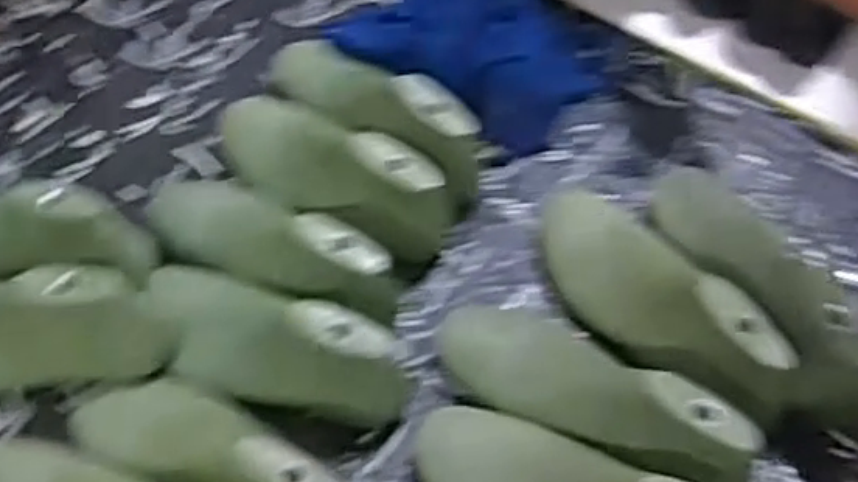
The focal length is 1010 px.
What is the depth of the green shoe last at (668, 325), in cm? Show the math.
Endpoints: (540, 219), (789, 400)
Real size ~ 20.0 cm
Size in the image = sqrt((789 - 540)**2 + (400 - 219)**2) = 308 px
Distance from the camera = focal length * real size / size in the image = 1010 * 20.0 / 308 = 65.6 cm
